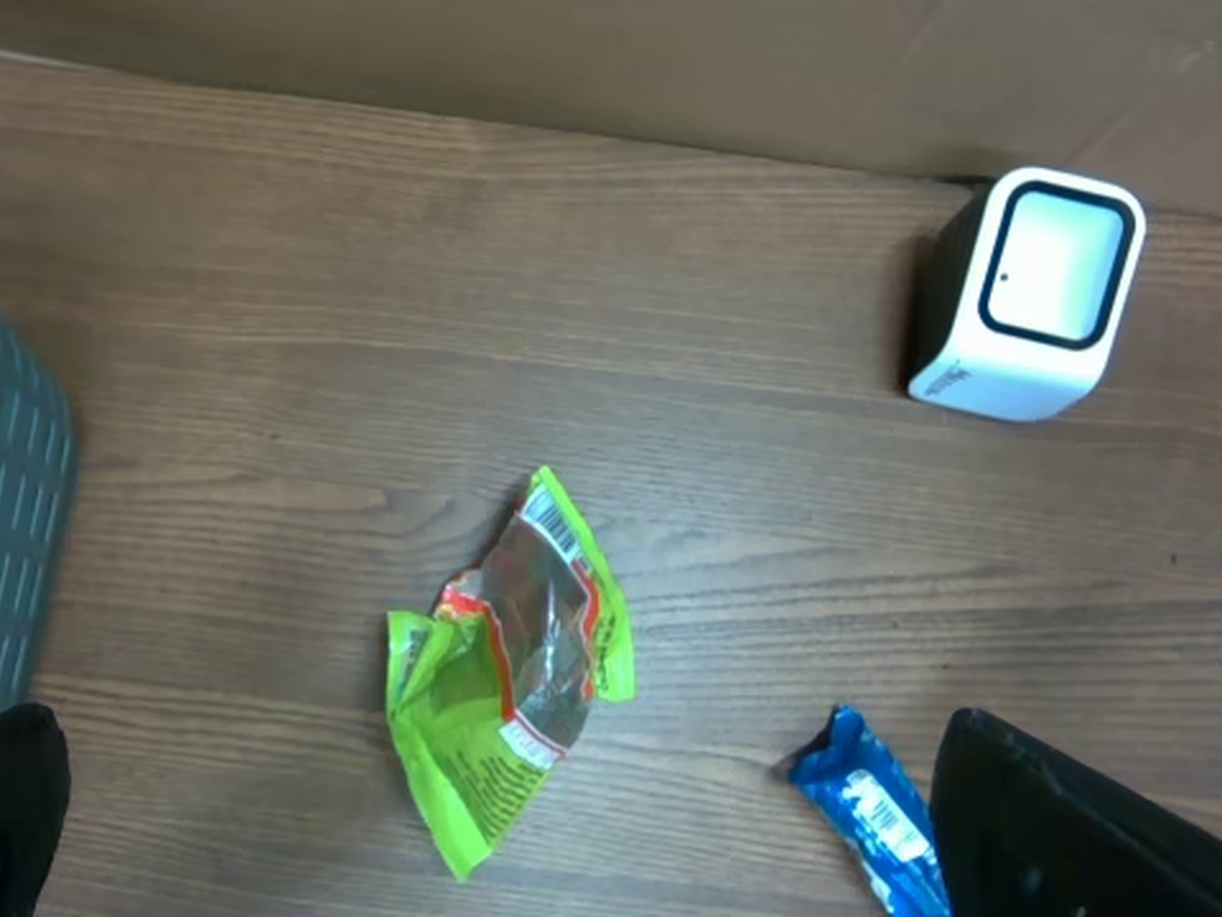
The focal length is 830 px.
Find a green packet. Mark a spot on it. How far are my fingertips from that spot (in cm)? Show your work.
Where the fingertips would meet: pixel (483, 754), depth ≈ 9.5 cm
Green packet: pixel (505, 661), depth ≈ 40.4 cm
Ahead = object depth - fingertip depth = 40.4 - 9.5 = 30.9 cm
Right of the fingertips ≈ 0.8 cm
Down from the fingertips ≈ 6.4 cm
Distance = sqrt(ahead^2 + right^2 + down^2) = sqrt(30.9^2 + 0.8^2 + 6.4^2) = 31.6 cm
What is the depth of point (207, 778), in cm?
44.0
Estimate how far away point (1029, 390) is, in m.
0.47
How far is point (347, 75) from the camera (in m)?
0.53
